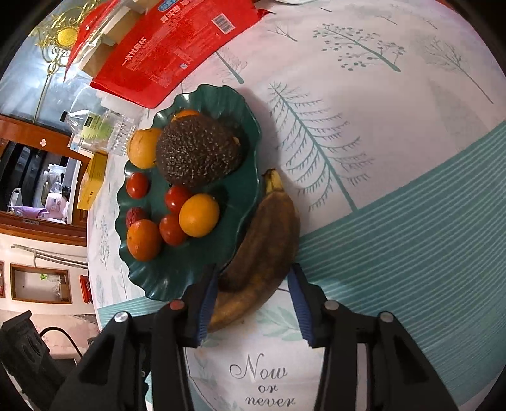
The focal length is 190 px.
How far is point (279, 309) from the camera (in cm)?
12.8
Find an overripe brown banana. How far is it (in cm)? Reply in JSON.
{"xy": [262, 260], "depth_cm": 10.7}
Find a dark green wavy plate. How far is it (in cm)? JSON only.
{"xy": [164, 277], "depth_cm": 17.9}
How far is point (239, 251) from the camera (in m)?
0.115
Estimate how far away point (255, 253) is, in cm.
10.8
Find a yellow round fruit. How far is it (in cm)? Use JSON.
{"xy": [199, 214], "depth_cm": 14.1}
